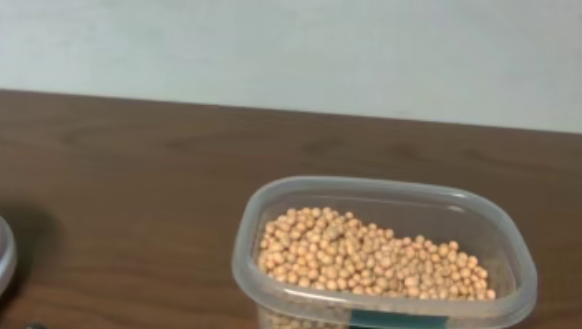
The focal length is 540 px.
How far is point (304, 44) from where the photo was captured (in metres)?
0.57

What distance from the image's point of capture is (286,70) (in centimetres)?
59.1

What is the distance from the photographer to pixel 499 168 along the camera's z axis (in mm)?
507

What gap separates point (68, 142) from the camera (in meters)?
0.54

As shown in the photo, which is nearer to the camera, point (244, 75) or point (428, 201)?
point (428, 201)

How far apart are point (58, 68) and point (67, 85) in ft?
0.07

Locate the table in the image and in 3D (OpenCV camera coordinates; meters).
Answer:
(325, 148), at (0.035, -0.015, 0.536)

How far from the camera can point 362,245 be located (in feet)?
1.00

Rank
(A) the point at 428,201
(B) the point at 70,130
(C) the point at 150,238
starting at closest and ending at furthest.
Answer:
1. (A) the point at 428,201
2. (C) the point at 150,238
3. (B) the point at 70,130

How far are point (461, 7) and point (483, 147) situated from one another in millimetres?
143

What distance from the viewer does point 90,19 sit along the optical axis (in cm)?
58.6

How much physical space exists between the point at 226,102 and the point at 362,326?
409 mm

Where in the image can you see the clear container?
(506, 283)

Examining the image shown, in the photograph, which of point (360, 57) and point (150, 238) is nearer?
point (150, 238)

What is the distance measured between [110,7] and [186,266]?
0.33m

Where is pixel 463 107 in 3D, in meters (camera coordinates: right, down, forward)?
(0.192, -0.063, 0.590)

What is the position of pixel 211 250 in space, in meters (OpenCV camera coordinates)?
(-0.057, 0.062, 0.391)

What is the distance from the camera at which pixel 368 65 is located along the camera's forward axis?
0.58 meters

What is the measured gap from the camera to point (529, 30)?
1.787 feet
